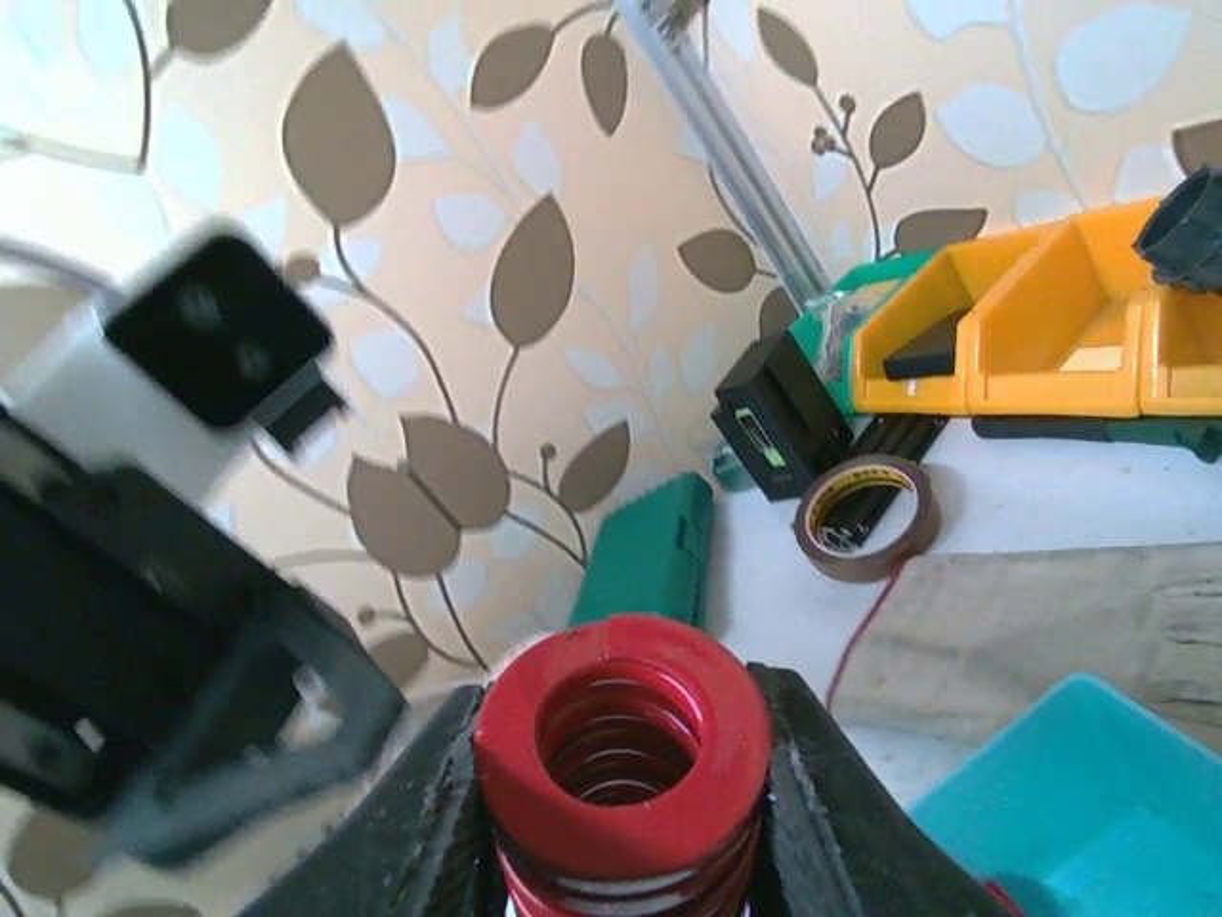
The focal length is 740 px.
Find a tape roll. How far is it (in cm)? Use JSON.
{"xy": [846, 564], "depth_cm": 50.4}
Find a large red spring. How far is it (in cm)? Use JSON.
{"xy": [625, 740], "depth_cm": 9.3}
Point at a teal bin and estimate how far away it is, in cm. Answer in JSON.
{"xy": [1089, 807], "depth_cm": 29.1}
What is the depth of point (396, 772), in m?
0.066
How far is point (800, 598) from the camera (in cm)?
53.6
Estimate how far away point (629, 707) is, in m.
0.090
